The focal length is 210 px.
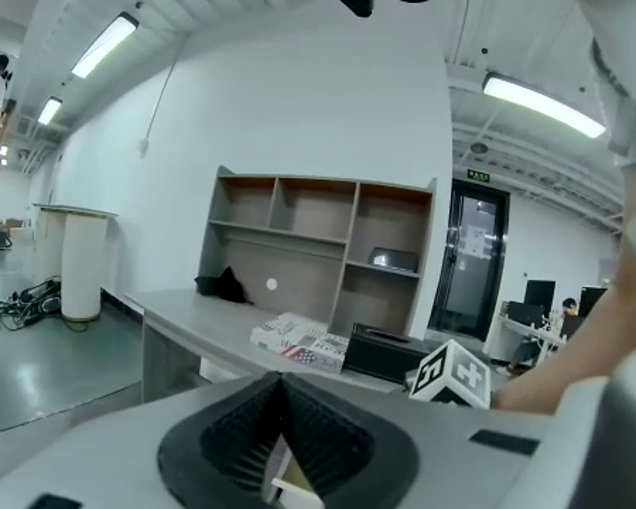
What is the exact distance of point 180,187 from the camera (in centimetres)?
112.9

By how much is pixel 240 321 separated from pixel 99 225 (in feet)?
4.307

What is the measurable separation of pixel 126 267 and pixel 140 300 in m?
1.101

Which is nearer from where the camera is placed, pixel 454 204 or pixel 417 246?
pixel 417 246

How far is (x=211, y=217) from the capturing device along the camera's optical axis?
88.3 centimetres

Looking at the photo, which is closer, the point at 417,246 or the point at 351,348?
the point at 351,348

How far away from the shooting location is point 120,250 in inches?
50.39

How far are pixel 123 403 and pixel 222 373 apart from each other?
20.72 inches

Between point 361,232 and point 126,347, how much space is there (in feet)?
4.739

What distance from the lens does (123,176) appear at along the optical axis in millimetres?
1327

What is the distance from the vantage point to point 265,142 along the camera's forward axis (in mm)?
1000

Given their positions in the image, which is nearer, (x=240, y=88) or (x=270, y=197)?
(x=270, y=197)

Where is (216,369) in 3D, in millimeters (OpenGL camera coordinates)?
(-534, -638, -986)

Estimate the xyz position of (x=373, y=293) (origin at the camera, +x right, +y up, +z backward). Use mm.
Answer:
(221, -151, -836)

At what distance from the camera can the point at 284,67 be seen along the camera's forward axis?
3.282ft

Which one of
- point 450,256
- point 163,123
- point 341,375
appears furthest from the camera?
point 450,256

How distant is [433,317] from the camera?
3.188m

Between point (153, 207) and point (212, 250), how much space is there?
0.747m

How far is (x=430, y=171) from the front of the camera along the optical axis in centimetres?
82.5

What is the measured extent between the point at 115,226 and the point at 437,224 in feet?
7.353

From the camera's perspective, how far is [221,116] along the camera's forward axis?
1.082 m

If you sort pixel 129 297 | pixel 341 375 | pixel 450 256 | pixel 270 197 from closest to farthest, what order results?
pixel 341 375 → pixel 129 297 → pixel 270 197 → pixel 450 256

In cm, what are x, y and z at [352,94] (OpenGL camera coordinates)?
(19.1, 76.5, -90.7)
